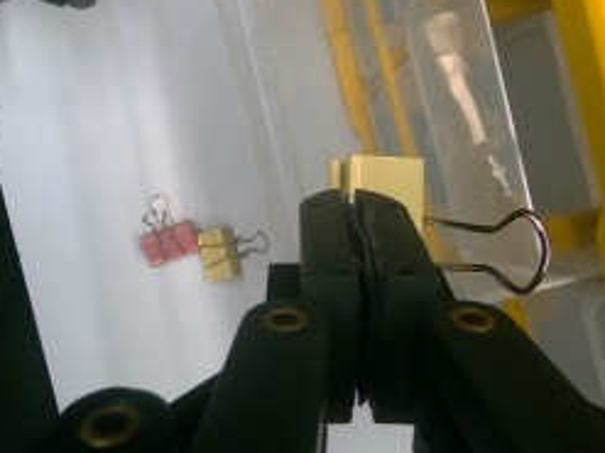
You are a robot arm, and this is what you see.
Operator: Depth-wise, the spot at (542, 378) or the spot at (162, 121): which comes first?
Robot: spot at (542, 378)
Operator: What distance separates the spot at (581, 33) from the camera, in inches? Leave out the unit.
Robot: 5.8
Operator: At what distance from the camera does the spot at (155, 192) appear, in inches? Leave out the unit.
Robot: 17.3
